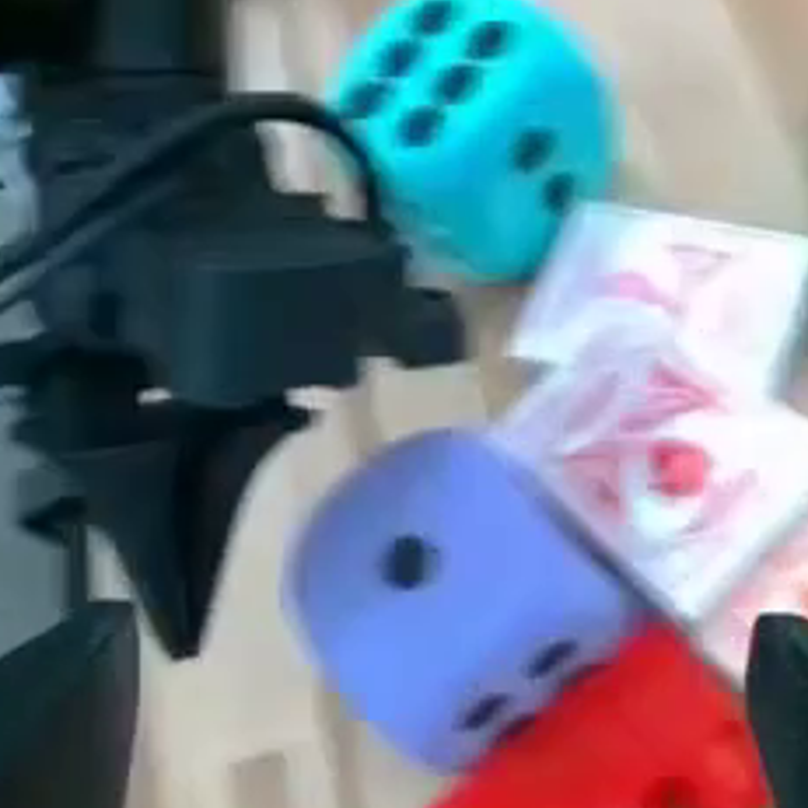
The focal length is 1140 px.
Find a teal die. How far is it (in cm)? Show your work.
Location: (466, 89)
Edges: (370, 28), (567, 206)
Apparent size = √((567 - 370)² + (206 - 28)²) = 266 px
Real size ≈ 9.7 cm
Depth = focal length × real size / apparent size = 1140 × 9.7 / 266 = 41.6 cm
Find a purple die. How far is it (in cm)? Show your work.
Location: (459, 606)
Edges: (347, 483), (538, 707)
Apparent size = √((538 - 347)² + (707 - 483)²) = 294 px
Real size ≈ 8.8 cm
Depth = focal length × real size / apparent size = 1140 × 8.8 / 294 = 34.1 cm
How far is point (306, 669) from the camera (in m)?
0.425
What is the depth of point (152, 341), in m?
0.250
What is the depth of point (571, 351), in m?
0.397
